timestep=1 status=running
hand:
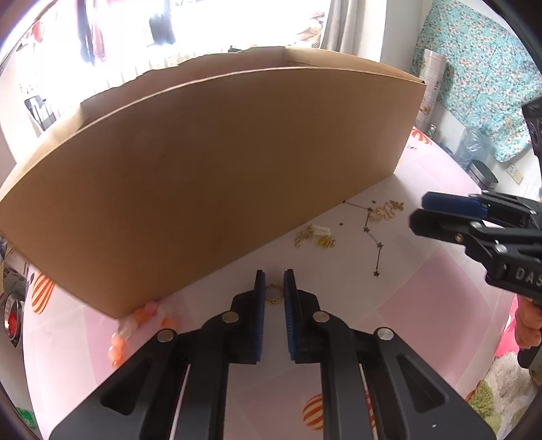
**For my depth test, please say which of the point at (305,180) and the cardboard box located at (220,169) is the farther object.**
the point at (305,180)

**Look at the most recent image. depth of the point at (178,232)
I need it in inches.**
about 3.4 inches

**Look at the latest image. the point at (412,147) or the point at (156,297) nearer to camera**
the point at (156,297)

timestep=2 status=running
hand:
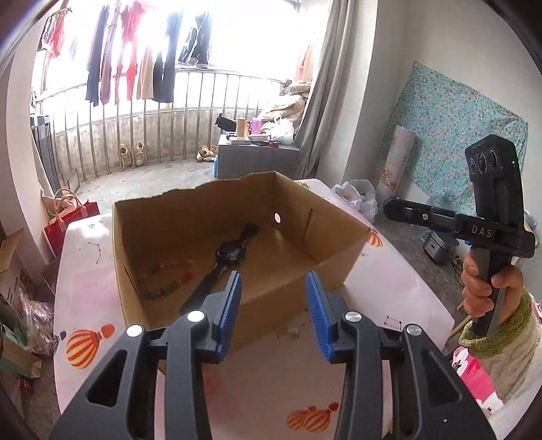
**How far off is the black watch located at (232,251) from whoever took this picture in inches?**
about 12.6 inches

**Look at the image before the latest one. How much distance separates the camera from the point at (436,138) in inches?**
about 45.3 inches

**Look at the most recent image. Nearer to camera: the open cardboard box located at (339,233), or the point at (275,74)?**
the open cardboard box located at (339,233)

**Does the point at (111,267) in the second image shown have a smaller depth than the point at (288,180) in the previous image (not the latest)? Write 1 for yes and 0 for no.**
0

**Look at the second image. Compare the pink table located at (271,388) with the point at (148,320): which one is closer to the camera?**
the pink table located at (271,388)

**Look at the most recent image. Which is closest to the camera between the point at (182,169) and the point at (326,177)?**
the point at (326,177)

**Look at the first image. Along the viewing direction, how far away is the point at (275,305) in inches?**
about 4.5 inches

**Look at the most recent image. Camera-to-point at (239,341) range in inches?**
about 7.5 inches

